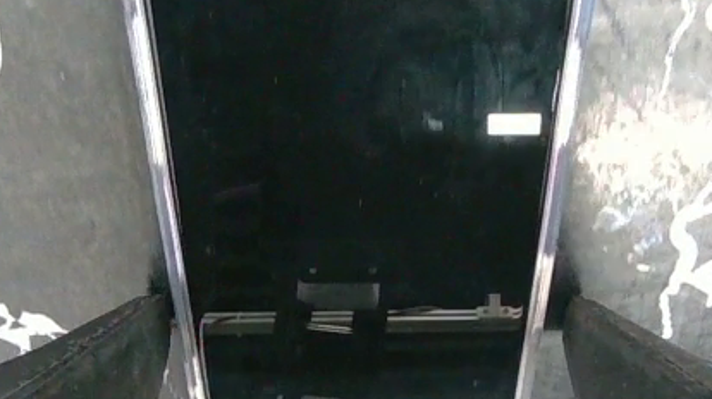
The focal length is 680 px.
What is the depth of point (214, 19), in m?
0.116
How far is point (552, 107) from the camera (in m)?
0.123
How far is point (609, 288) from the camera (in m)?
0.147
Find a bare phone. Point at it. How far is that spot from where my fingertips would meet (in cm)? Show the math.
Where the fingertips would meet: at (365, 313), depth ≈ 14.9 cm
Bare phone: at (363, 122), depth ≈ 12.5 cm
Forward = object depth − fingertip depth = 12.5 − 14.9 = -2.4 cm
Right of the fingertips ≈ 0.0 cm
Down from the fingertips ≈ -3.8 cm
Distance = √(forward² + right² + down²) = √((-2.4)² + 0.0² + (-3.8)²) = 4.5 cm
